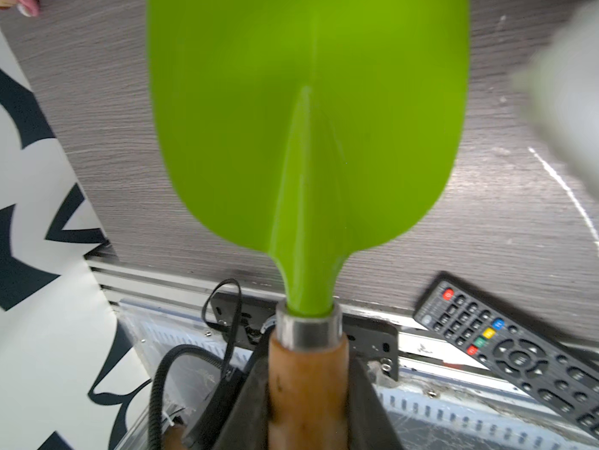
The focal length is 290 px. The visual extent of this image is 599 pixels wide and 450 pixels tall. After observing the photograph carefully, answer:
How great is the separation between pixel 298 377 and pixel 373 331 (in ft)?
0.627

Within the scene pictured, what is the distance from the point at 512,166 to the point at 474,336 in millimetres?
115

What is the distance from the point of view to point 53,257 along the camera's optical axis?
0.355 meters

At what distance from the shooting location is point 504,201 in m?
0.166

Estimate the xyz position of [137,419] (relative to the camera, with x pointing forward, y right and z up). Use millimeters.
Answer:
(494, -273, -305)

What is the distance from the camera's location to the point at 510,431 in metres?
0.250

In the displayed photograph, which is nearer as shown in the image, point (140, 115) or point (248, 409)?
point (248, 409)

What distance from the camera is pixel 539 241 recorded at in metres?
0.170

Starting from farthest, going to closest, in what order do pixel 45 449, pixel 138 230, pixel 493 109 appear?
pixel 45 449 > pixel 138 230 > pixel 493 109

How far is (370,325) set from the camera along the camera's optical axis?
0.810 ft

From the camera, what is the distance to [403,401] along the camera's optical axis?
11.00 inches

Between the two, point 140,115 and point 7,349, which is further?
point 7,349

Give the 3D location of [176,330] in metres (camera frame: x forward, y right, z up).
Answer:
(0.389, -0.165, -0.132)

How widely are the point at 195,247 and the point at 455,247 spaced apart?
9.18 inches

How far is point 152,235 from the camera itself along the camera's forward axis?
0.311 metres

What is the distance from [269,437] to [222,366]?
0.872 feet

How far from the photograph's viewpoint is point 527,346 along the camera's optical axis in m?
0.190

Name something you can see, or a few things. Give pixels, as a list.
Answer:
- green trowel (306,102)
